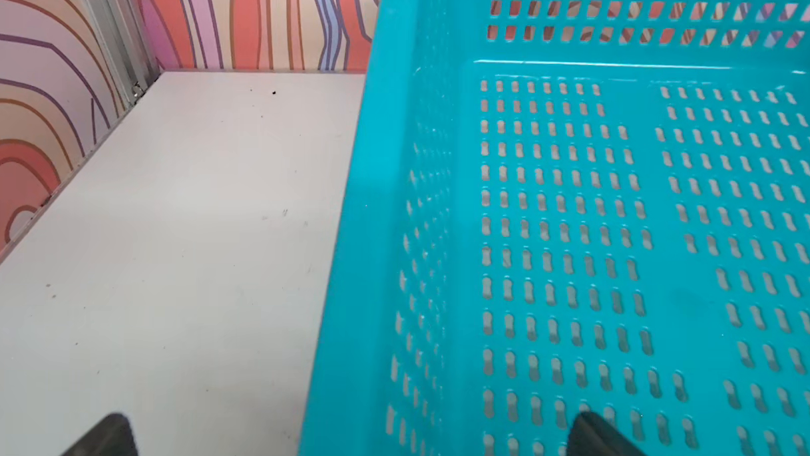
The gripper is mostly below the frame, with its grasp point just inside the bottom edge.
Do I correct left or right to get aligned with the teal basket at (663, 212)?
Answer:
right
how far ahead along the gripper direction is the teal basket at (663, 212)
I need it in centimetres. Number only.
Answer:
12.3
